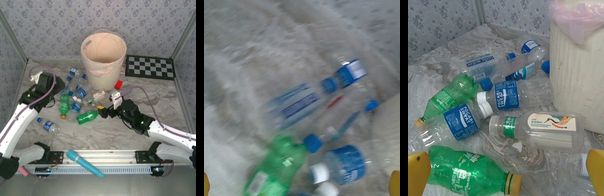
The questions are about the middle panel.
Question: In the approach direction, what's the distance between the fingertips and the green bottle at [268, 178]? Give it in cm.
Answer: 12.7

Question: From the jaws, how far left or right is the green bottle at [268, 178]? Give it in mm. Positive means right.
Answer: -41

